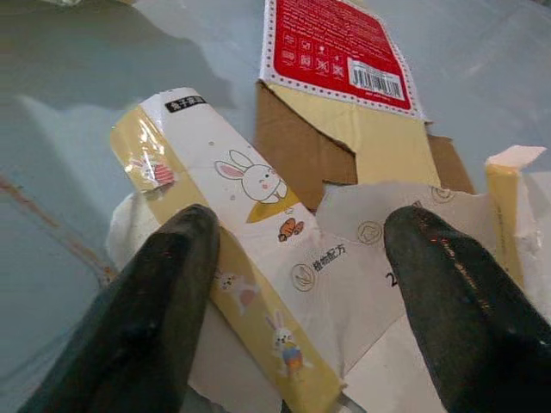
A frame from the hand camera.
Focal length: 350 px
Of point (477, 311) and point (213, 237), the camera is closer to point (477, 311).
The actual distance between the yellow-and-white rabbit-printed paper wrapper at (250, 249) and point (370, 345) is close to 1.8 inches.
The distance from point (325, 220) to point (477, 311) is 2.7 inches.
